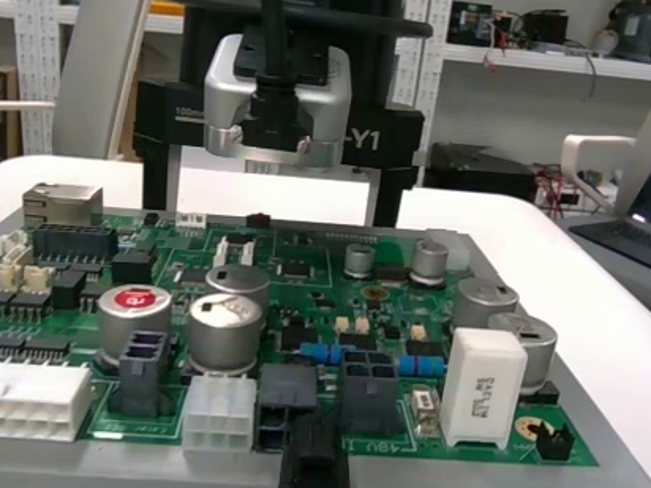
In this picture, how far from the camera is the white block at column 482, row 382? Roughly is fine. 5 inches.
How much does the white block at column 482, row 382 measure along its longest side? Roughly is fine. 1 inch.
